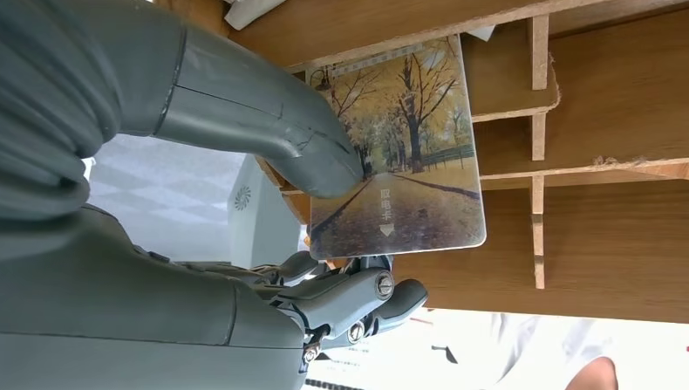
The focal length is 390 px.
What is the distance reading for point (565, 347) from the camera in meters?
0.690

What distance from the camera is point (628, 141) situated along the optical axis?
4.85 inches

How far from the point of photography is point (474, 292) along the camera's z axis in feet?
0.667

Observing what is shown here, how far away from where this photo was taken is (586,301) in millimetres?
179

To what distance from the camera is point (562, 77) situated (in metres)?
0.142

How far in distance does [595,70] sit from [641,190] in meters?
0.085

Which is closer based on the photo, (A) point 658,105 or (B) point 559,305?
(A) point 658,105

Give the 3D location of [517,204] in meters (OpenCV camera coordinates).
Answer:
(0.094, 0.005, 0.211)

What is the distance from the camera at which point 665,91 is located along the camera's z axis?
124mm

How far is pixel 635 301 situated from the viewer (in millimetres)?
170

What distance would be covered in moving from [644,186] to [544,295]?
72 mm

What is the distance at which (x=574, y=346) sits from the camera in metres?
0.690

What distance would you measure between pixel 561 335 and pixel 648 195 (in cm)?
61.7

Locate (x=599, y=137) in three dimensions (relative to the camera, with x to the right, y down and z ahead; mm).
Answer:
(84, -19, 128)

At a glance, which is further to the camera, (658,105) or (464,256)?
(464,256)

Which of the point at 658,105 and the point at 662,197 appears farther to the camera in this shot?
the point at 662,197

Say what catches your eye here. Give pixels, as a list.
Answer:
- dividers [538,92]
- card [398,154]

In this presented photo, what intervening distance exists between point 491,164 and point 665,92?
57mm
